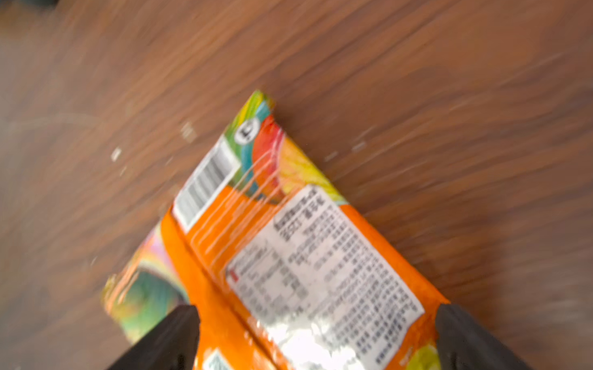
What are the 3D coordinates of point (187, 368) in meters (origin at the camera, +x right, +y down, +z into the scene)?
(-0.036, 0.057, 0.096)

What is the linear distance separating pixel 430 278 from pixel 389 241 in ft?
0.07

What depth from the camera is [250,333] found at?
0.357ft

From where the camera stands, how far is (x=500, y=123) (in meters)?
0.09

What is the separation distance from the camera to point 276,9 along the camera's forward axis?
11.7 centimetres

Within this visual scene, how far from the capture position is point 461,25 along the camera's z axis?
0.300ft

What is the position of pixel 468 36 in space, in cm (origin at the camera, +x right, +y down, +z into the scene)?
(6.1, -4.9, 9.1)

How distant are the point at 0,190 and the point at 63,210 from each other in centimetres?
8.1

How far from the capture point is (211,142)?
13.9 cm

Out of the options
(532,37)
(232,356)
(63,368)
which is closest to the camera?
(532,37)

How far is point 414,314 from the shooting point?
92 millimetres

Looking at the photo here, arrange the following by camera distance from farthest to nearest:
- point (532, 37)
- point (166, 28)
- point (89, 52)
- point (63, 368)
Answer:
1. point (63, 368)
2. point (89, 52)
3. point (166, 28)
4. point (532, 37)

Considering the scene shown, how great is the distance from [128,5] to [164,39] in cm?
3.4

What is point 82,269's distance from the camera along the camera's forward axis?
0.19 m

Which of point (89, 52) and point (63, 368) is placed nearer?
point (89, 52)

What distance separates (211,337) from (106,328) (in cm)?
12.1

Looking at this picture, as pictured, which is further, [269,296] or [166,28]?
[166,28]

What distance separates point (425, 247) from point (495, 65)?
0.216 ft

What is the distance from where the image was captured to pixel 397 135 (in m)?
0.10

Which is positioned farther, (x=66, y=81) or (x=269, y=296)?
(x=66, y=81)

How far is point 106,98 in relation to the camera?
167mm

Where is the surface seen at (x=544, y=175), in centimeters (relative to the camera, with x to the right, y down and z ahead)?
(8.3, -0.3, 8.8)

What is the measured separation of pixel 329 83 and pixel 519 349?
117 mm
